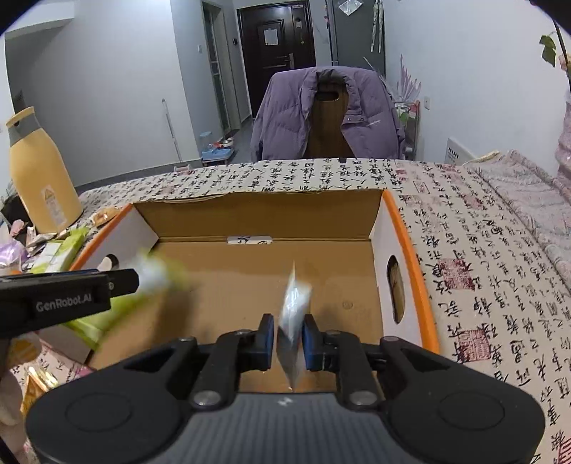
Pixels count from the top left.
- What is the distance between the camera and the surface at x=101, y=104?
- It's about 204.1 cm away.
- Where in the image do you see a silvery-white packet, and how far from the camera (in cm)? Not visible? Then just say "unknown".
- x=293, y=321, 12.0 cm
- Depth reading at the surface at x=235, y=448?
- Estimated at 4.0 cm.
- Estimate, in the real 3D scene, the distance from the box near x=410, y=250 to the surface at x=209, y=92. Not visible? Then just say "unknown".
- Approximately 325.6 cm.
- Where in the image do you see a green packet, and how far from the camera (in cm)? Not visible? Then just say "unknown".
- x=157, y=277, 26.4 cm
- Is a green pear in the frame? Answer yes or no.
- No.
